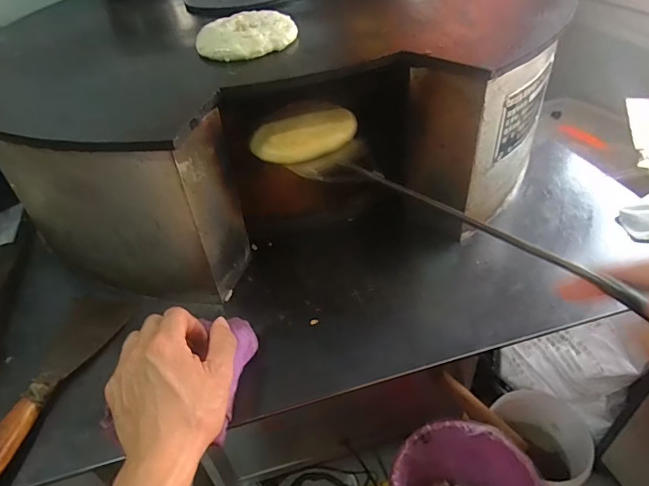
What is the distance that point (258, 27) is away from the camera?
1.480 ft

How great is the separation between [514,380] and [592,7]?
924 millimetres

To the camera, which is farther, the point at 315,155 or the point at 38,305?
the point at 38,305

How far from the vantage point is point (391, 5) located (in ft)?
2.680

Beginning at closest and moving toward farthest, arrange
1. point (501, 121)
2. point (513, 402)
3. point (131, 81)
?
point (501, 121), point (131, 81), point (513, 402)

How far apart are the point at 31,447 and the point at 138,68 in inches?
22.13

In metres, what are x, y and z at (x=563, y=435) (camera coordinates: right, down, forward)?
(0.523, 0.425, 1.022)

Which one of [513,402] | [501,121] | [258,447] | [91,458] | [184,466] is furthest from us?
[513,402]

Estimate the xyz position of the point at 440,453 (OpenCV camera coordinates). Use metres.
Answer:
(0.238, 0.436, 0.947)

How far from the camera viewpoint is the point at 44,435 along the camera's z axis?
37.6 cm

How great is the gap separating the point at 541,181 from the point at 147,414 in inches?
20.81

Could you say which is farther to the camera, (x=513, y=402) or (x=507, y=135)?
(x=513, y=402)

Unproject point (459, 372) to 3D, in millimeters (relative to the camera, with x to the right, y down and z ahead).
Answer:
(265, 256, 903)

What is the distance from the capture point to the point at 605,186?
1.893ft

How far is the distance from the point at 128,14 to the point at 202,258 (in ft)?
1.749

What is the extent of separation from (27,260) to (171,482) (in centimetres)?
37.8

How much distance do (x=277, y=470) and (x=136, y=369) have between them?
2.378 feet

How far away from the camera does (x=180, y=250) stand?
0.430m

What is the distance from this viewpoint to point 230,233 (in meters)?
0.464

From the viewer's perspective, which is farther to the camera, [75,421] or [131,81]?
[131,81]

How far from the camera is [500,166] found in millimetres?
491

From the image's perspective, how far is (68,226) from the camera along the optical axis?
0.470 metres

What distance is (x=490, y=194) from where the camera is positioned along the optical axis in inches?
20.22
